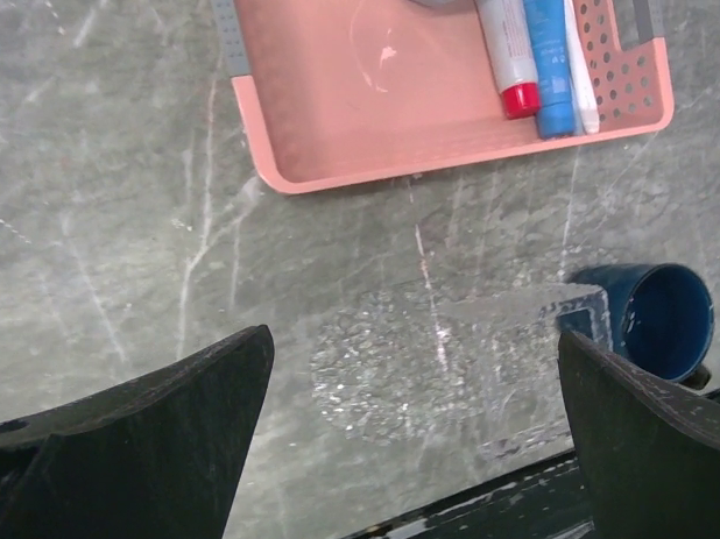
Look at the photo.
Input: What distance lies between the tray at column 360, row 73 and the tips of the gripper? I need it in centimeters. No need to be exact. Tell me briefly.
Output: roughly 28 centimetres
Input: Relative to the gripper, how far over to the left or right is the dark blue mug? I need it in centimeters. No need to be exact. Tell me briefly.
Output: Probably 19 centimetres to the right.
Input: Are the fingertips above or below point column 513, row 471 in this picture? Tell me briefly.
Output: In the picture, the fingertips are above point column 513, row 471.
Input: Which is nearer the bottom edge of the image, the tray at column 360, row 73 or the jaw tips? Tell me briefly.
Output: The jaw tips are nearer the bottom of the image than the tray at column 360, row 73.
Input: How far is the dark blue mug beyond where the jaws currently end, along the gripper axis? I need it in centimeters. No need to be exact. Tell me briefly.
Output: Looks like 17 centimetres.
